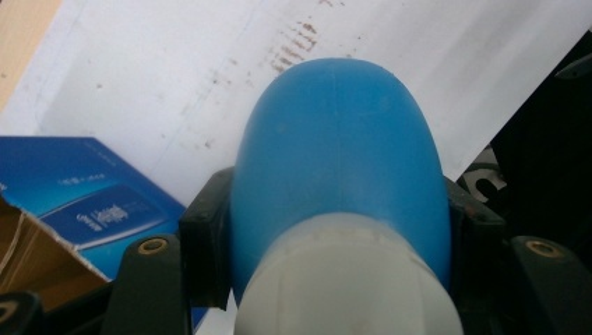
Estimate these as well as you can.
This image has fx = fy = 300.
How far off is the spot at column 101, row 112 from whoever took this picture?
0.380 m

What's the depth of the spot at column 116, row 197 in this frame?
0.308 m

Which lies at a shorter distance from the camera: the spot at column 64, row 183 or the spot at column 211, row 126?
The spot at column 64, row 183

